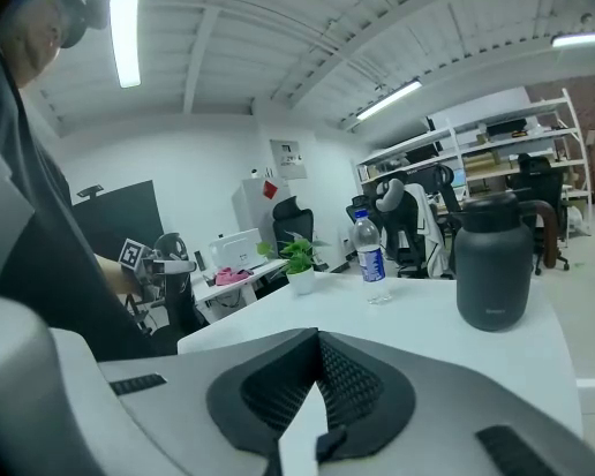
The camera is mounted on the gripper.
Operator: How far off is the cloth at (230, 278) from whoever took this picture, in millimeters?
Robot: 966 millimeters, roughly.
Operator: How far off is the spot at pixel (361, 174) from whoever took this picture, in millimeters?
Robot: 3439 millimeters, roughly.
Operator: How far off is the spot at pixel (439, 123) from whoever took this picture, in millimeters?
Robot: 2561 millimeters, roughly.
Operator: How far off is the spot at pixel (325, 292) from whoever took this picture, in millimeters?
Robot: 552 millimeters, roughly.
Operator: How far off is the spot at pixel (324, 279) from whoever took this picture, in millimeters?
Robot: 665 millimeters, roughly.
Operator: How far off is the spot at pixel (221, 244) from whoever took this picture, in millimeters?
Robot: 1063 millimeters, roughly.
